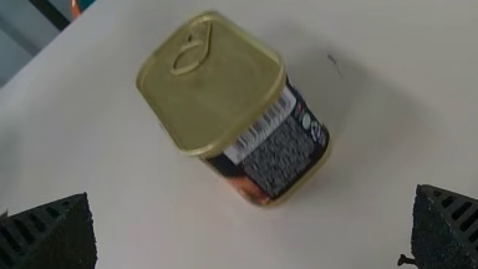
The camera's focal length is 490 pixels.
1. Does the can seen at (219, 91) surpass 20 mm in width? Reply YES or NO.
YES
2. Work out how far the can seen at (219, 91) is from the camera's viewpoint. Answer in a sentence.
The z-distance from the camera to the can seen at (219, 91) is 210 mm.
